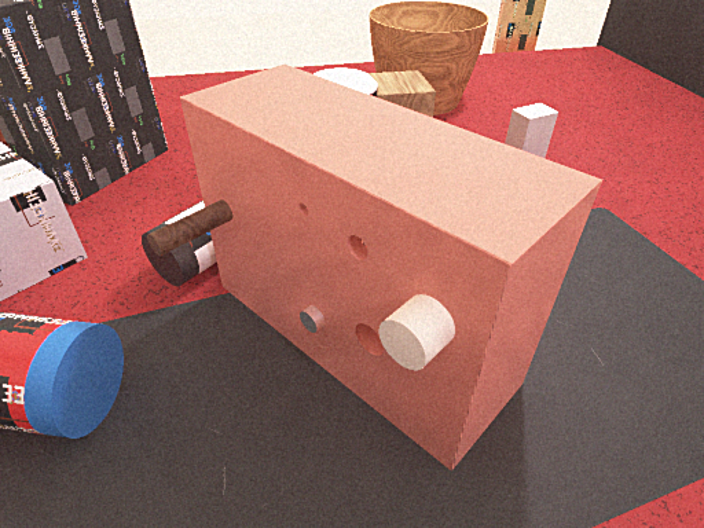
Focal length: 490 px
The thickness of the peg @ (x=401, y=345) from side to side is 2.5cm.
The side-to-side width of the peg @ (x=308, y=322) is 1.5cm.
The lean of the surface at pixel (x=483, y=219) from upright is 90°.
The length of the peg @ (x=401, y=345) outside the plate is 2.1cm.
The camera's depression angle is 41°.
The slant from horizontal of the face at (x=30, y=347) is 9°.
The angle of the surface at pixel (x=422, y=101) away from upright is 0°.
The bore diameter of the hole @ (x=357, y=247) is 1.3cm.
